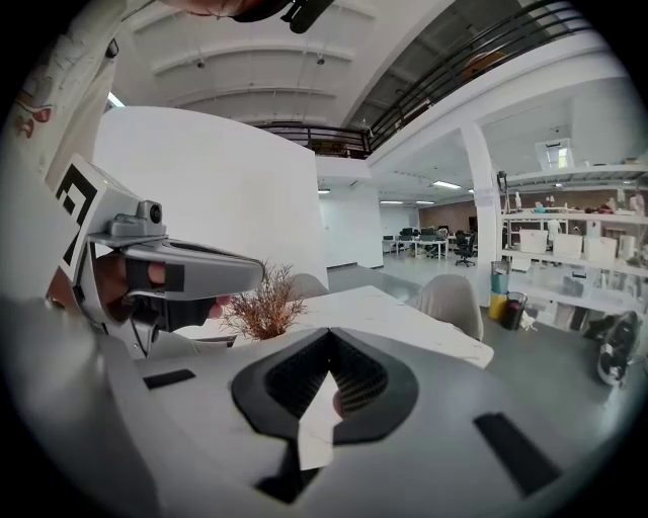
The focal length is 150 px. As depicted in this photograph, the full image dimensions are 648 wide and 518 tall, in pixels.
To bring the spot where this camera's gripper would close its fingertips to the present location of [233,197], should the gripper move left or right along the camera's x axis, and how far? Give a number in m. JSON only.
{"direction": "left", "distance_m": 0.746}

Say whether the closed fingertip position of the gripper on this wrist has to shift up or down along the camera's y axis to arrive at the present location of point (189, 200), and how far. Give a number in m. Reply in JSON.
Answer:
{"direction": "up", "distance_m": 0.458}

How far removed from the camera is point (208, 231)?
0.972 m

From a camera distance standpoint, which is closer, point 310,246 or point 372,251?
point 310,246

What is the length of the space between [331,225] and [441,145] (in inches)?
138.41

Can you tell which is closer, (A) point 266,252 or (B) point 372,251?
(A) point 266,252

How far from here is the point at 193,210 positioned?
2.954ft

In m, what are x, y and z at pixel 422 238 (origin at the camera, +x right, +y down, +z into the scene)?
(3.817, -0.669, 5.423)

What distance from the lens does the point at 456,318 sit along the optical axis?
63.0 cm

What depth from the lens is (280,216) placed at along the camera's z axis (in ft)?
4.509

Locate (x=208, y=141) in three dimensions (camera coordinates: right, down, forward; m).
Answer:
(-0.988, -0.959, 0.909)

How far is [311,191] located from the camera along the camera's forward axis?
63.27 inches

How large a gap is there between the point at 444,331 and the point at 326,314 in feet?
1.533

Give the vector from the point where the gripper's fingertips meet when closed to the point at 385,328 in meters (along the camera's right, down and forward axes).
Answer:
(0.219, 0.209, 0.390)

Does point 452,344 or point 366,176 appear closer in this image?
point 452,344

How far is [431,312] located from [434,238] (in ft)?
18.639

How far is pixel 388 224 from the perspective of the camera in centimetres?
593.4

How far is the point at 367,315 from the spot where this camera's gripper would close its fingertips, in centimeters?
56.9

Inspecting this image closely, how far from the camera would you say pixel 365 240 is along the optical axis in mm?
4977

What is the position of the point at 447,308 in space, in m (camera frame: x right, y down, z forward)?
(0.683, 0.299, 0.704)

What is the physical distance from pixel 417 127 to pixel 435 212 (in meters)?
5.134

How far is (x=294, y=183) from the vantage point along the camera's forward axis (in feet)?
4.797

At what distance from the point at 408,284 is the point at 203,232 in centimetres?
346.9

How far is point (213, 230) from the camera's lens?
997 millimetres

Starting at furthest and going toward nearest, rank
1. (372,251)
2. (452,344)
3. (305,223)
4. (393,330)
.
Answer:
(372,251), (305,223), (393,330), (452,344)

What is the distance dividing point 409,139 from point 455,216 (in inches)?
196.30

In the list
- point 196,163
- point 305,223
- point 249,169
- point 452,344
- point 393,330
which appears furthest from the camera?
point 305,223
